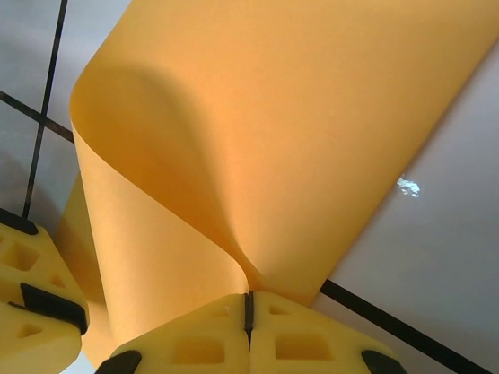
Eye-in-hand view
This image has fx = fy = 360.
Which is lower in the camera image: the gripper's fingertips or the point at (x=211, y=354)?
the point at (x=211, y=354)

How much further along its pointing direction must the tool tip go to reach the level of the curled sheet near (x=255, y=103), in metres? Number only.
0.025

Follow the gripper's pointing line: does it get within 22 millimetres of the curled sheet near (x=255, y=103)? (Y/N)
N

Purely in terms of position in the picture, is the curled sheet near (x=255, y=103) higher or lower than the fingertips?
higher

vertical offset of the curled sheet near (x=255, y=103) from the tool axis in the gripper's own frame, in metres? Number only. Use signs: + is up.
0.050

